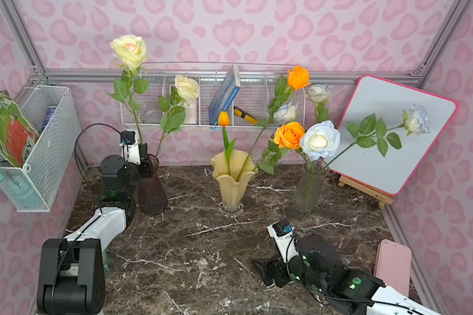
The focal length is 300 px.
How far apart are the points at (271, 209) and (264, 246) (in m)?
0.159
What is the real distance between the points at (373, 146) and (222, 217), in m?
0.521
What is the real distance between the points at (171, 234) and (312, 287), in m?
0.530
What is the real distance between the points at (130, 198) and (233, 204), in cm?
38.9
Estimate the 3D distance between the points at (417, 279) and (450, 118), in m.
0.489
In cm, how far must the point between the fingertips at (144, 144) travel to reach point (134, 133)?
12.0
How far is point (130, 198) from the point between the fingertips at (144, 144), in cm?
22.0
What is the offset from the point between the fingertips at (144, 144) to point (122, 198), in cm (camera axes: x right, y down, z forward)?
-2.1, 15.8, -15.1
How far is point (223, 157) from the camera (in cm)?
95.6
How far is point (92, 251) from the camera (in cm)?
50.4
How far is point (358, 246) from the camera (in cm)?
99.3
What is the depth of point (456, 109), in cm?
86.3
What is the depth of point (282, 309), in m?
0.868
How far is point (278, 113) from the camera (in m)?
0.841
